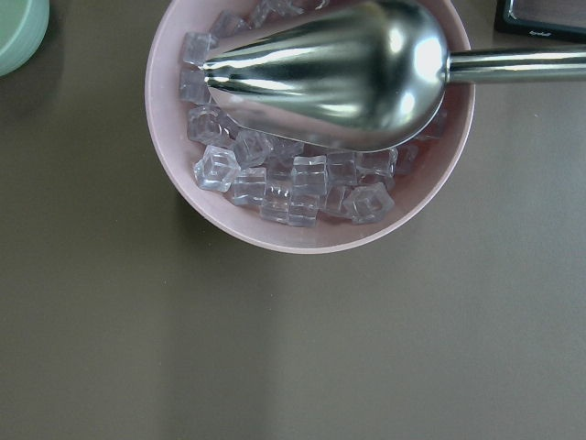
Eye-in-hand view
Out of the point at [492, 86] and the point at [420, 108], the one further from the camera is the point at [492, 86].
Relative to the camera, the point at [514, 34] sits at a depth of 0.344 metres.
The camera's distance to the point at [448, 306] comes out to 0.347 metres.
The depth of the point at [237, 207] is 0.304 metres.
